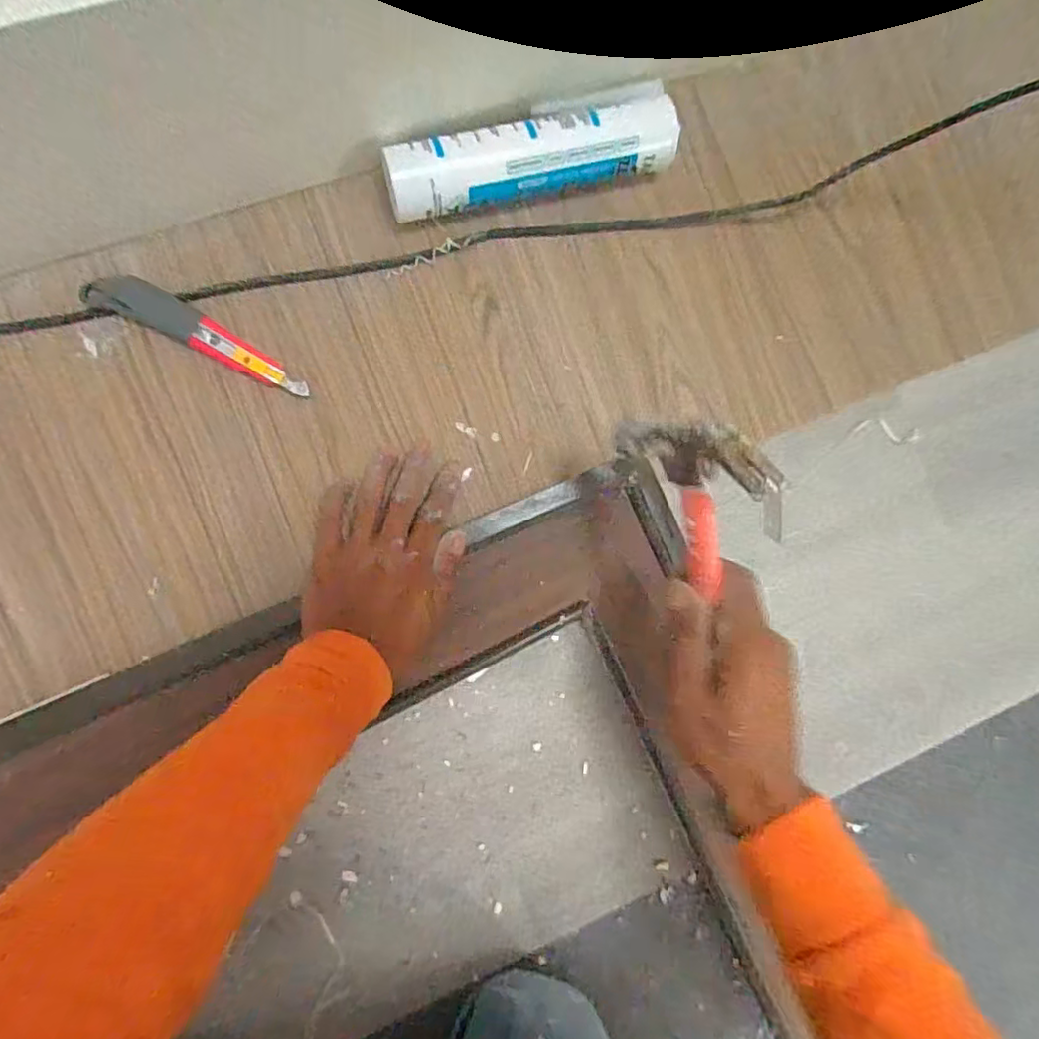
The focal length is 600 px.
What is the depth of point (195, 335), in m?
0.414
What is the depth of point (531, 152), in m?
0.417
